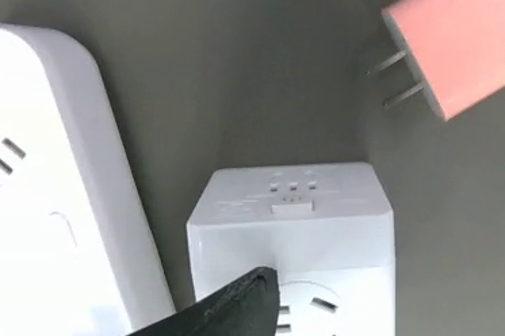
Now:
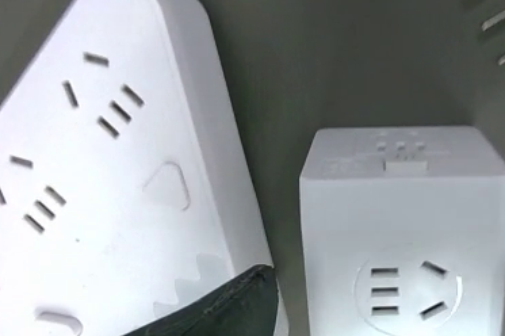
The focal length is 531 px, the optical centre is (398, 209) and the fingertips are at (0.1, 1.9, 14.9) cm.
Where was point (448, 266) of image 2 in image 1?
[338, 301]
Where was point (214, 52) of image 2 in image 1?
[103, 98]
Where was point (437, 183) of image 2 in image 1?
[323, 223]
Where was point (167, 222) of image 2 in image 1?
[55, 273]
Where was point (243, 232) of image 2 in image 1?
[137, 279]
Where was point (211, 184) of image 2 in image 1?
[101, 233]
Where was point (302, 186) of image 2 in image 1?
[190, 232]
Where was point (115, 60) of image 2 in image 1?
out of view
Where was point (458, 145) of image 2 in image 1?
[349, 183]
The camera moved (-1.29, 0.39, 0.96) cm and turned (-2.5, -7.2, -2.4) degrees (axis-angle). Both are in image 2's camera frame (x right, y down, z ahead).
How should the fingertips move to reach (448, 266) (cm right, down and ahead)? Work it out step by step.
In image 1: (338, 301)
Lens distortion: small
With the camera's turn undone = (338, 301) rotated by (2.5, 7.2, 2.4) degrees = (402, 276)
Parallax in x = 402 - 448 = -46 px
Pixels from centre = 402 - 398 = 4 px
Depth = (focal length * move right - pixels from centre * move ahead) / parallax = (531 * (-1.29) - 4 * 0.96) / (-46) = (-684.99 - 3.84) / (-46) = -688.83 / (-46) = 15.0 cm
Right of the camera = (x - centre x) * depth / focal length = (448 - 398) * 15.0 / 531 = 1.4 cm
Down from the camera = (y - centre y) * depth / focal length = (266 - 209) * 15.0 / 531 = 1.6 cm
From the fingertips = (right, down, depth) - fingertips = (1.4, 1.6, 15.0) - (0.1, 1.9, 14.9) = (1.3, -0.3, 0.1) cm
Would the fingertips close on that exact spot? yes
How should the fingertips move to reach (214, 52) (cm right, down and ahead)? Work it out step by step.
In image 1: (103, 98)
Lens distortion: small, but there's too little parallax to triangulate reliably
Depth by eye: about 16.9 cm
Right of the camera = (x - centre x) * depth / focal length = (214 - 398) * 16.9 / 531 = -5.9 cm
Down from the camera = (y - centre y) * depth / focal length = (52 - 209) * 16.9 / 531 = -5.0 cm
From the fingertips = (right, down, depth) - fingertips = (-5.9, -5.0, 16.9) - (0.1, 1.9, 14.9) = (-6.0, -6.9, 2.0) cm
Would the fingertips close on that exact spot? no
